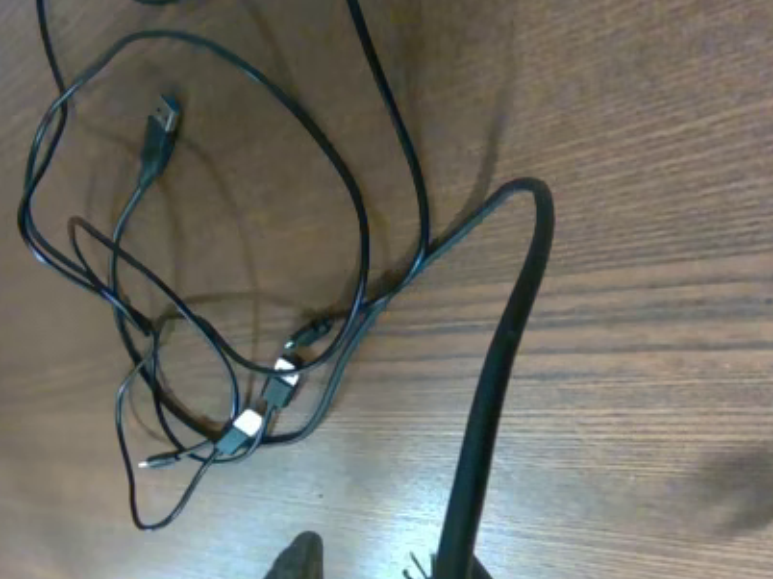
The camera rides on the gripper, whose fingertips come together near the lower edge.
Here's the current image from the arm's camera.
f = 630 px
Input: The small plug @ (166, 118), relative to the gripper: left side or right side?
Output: With respect to the fingers, the small plug @ (166, 118) is located on the left.
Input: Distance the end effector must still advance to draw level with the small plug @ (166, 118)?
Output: To be level with the small plug @ (166, 118), the gripper must still advance 245 millimetres.
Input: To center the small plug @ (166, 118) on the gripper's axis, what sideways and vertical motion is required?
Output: To center the small plug @ (166, 118) on the tool axis, the gripper moves 107 millimetres left and 42 millimetres up.
